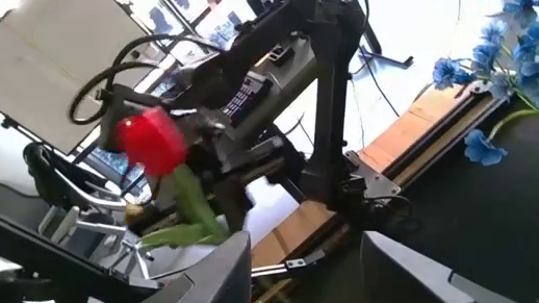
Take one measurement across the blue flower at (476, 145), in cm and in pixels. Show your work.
True span ≈ 3.4 cm
Edges: (466, 137), (497, 162)
Apparent span = sqrt((497 - 466)^2 + (162 - 137)^2) = 40 px
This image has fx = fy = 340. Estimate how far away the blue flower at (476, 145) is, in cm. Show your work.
Distance = focal length * true span / apparent span = 340 * 3.4 / 40 = 28.9 cm
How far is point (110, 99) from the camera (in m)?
0.379
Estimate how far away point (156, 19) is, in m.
2.688
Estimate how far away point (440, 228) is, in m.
0.552
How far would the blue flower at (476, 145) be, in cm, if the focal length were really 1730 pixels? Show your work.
Distance = focal length * true span / apparent span = 1730 * 3.4 / 40 = 147.1 cm
